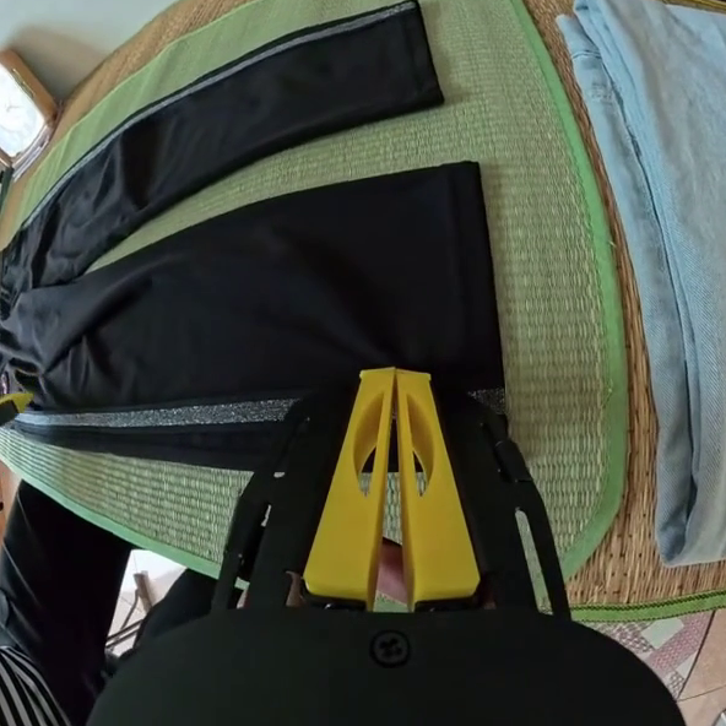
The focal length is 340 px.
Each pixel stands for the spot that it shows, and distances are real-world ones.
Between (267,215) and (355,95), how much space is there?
120 mm

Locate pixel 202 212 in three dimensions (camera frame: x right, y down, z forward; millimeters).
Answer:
(-139, -130, 266)

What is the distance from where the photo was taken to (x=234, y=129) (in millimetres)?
266

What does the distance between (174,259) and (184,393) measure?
0.354ft

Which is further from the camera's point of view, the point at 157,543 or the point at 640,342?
the point at 157,543

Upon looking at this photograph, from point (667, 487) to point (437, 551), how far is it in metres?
0.15

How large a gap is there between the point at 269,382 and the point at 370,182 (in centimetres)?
14.3

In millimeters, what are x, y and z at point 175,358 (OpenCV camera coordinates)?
(-140, -5, 237)

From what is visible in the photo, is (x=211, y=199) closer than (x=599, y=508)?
No

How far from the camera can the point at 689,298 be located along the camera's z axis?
0.395 feet

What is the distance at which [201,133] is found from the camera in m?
0.28

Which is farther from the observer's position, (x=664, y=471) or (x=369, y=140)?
(x=369, y=140)

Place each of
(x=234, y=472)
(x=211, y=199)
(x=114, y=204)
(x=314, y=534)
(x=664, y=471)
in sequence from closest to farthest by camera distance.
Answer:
(x=314, y=534)
(x=664, y=471)
(x=234, y=472)
(x=211, y=199)
(x=114, y=204)

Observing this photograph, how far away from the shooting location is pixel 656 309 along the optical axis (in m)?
0.14

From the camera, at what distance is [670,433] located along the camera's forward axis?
0.407 feet

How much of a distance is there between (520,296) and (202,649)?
0.616ft

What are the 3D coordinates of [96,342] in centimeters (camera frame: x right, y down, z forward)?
(-25.9, -2.3, 27.8)

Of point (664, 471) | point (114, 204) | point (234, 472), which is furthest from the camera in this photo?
point (114, 204)

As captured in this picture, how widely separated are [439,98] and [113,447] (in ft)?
1.23

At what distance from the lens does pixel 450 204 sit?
0.610 feet

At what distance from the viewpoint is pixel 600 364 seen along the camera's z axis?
150mm

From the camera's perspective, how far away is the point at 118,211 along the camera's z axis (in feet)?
1.03

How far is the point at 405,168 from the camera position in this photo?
0.20 m
